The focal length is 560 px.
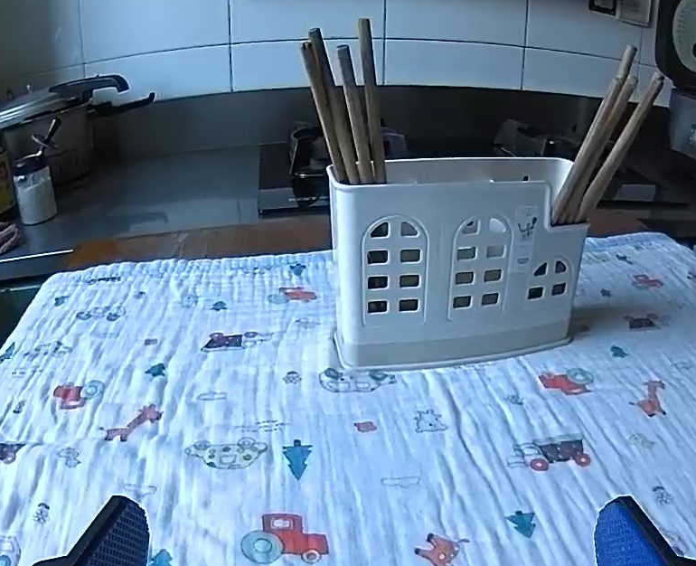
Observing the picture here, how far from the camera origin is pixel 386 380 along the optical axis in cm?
40.2

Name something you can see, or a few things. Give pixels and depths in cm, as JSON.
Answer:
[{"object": "white cloth", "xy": [367, 485], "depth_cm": 30.5}, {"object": "white plastic utensil holder", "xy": [457, 268], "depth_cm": 38.4}]

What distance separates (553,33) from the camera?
115.9cm

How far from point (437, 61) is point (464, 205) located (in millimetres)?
929

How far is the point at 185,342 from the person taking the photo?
0.454 meters

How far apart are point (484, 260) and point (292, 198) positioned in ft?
1.595

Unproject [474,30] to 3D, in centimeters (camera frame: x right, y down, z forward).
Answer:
(27.4, -57.3, 114.1)

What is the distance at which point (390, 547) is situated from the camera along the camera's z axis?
0.265m

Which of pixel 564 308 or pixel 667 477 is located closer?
pixel 667 477

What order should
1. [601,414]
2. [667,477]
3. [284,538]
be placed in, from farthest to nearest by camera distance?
1. [601,414]
2. [667,477]
3. [284,538]

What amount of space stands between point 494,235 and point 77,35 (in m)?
1.077

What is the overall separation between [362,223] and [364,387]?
117mm

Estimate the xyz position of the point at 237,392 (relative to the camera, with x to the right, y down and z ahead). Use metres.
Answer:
(-0.080, 0.078, 0.391)

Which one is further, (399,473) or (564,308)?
(564,308)

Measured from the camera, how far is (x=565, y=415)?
0.350 meters

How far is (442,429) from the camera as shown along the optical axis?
0.346 metres

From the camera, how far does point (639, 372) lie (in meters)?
0.398

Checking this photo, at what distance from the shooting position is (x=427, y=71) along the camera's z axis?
1178 millimetres
